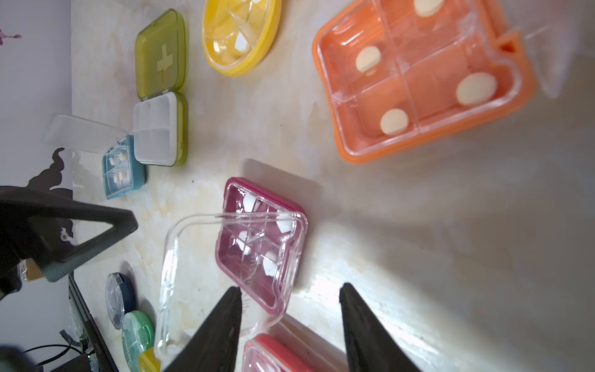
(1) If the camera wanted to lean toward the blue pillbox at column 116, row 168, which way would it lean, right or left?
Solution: Left.
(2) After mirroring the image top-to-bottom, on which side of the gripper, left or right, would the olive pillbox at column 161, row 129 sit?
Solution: Left.
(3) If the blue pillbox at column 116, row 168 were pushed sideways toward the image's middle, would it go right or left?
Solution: Right.
